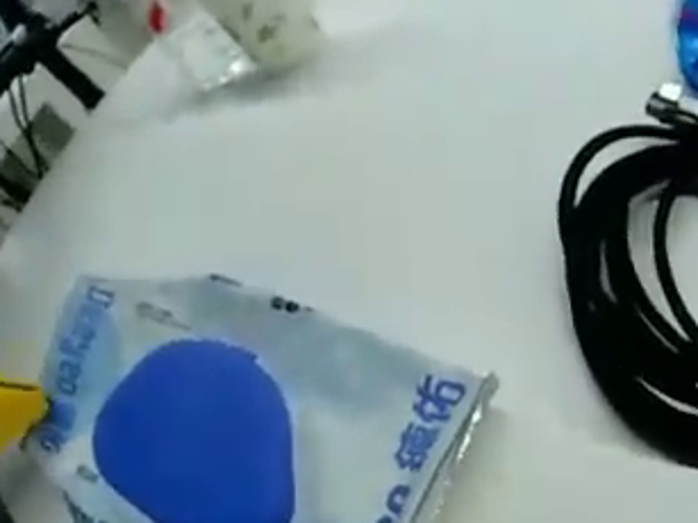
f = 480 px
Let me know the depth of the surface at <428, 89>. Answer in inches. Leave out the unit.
9.2
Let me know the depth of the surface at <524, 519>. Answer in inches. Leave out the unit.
4.4
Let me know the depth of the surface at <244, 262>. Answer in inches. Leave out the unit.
8.6
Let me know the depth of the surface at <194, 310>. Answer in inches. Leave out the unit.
7.6
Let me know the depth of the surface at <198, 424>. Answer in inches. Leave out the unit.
6.4
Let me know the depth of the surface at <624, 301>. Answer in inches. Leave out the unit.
4.9
